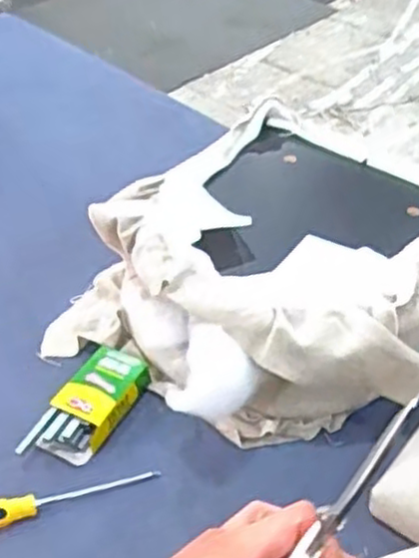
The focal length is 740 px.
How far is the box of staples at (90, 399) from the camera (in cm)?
92.4
